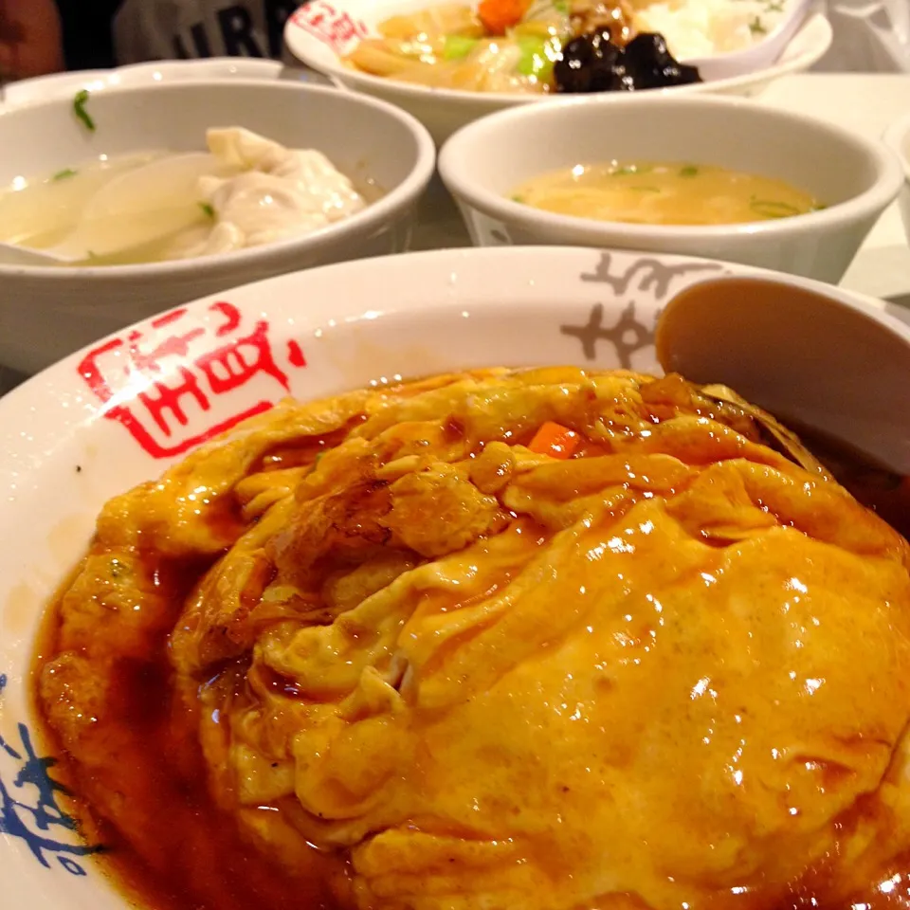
depth order the white ceramic bowl located at (x=689, y=141) vs the sliced carrot located at (x=555, y=441) - farther	The white ceramic bowl.
object length the white ceramic bowl located at (x=689, y=141)	11.6 cm.
spatial distance the sliced carrot located at (x=555, y=441) to the white ceramic bowl located at (x=689, y=141)	16.1 cm.
